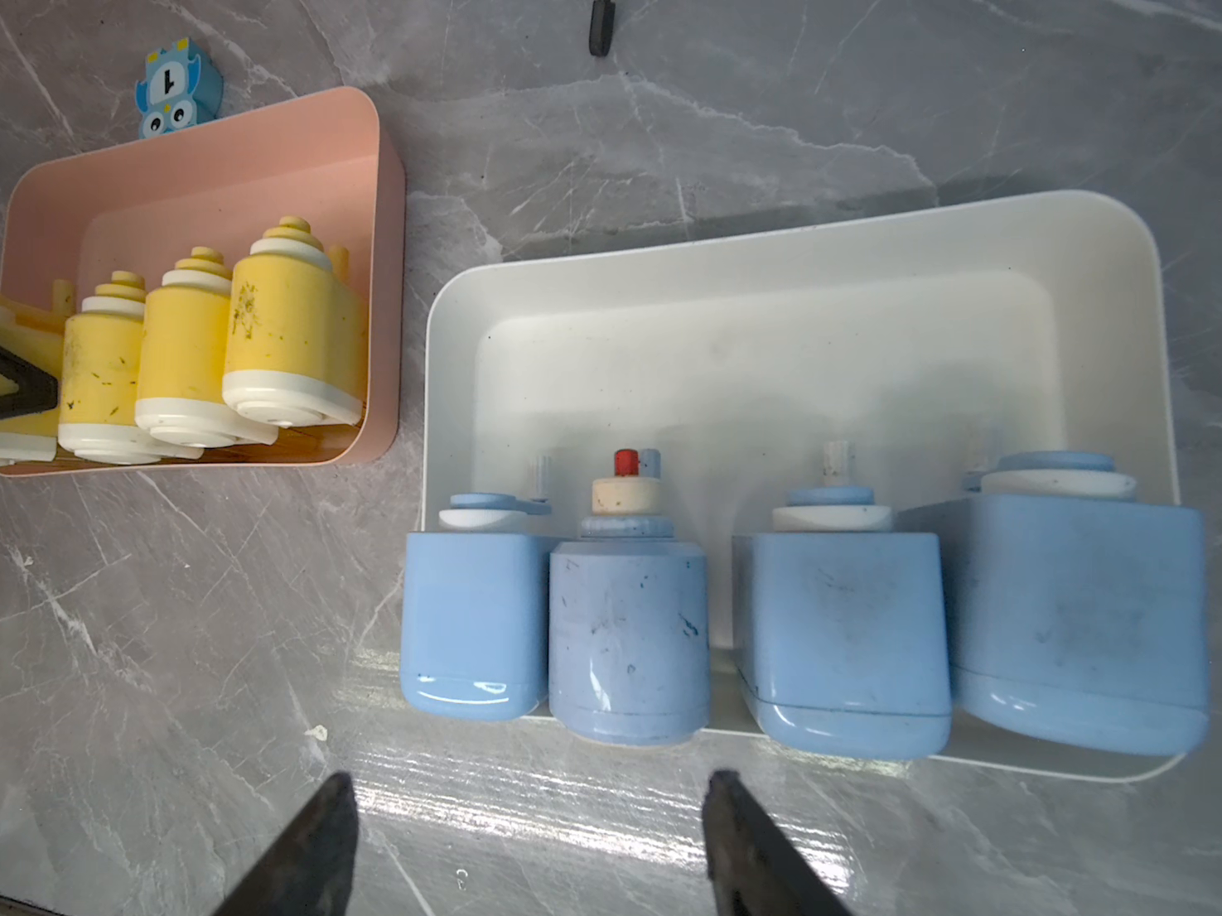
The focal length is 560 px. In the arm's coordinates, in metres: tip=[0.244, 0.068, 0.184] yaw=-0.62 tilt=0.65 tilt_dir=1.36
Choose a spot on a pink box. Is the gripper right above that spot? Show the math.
Pink box: at (202, 130)
Where the gripper would land: (609, 694)
Offset right in the picture ≈ -0.239 m
Offset up in the picture ≈ 0.264 m
Picture right, in the arm's axes = (cos(yaw), sin(yaw)) = (cos(-0.62), sin(-0.62)) = (0.814, -0.581)
Picture up, in the arm's axes = (-sin(yaw), cos(yaw)) = (0.581, 0.814)
Move = offset right × picture right + offset up × picture up = -0.239 × (0.814, -0.581) + 0.264 × (0.581, 0.814) = (-0.041, 0.354) m
New position = tip + move = (0.244, 0.068) + (-0.041, 0.354) = (0.203, 0.422) m
Length of the move = √((-0.041)² + 0.354²) = 0.356 m
Lined up (within 0.02 m)? 0.356 ≥ 0.02, so no
